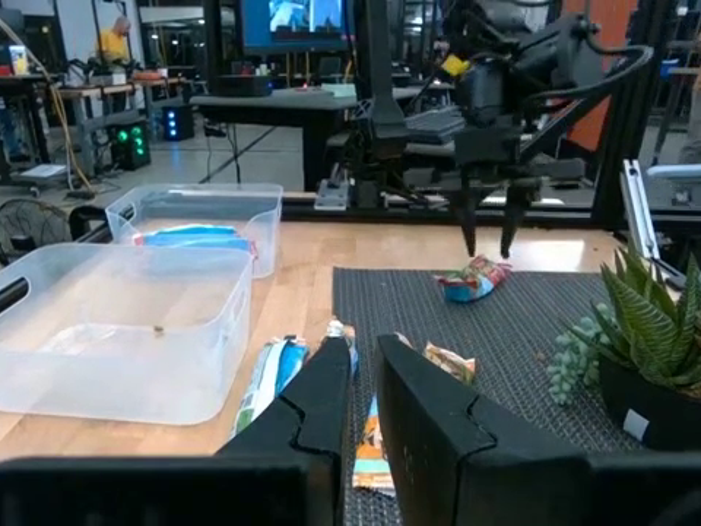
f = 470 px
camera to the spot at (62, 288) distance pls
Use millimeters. Roughly 420 mm.
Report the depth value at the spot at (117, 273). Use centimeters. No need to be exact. Looks like 45 cm.
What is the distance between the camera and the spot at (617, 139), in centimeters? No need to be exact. It's roughly 70 cm from the lens.
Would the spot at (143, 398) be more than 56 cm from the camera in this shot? No
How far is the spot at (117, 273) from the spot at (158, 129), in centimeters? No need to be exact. Somewhere around 462 cm.
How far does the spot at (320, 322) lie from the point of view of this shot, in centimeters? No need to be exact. It's roughly 46 cm from the lens.
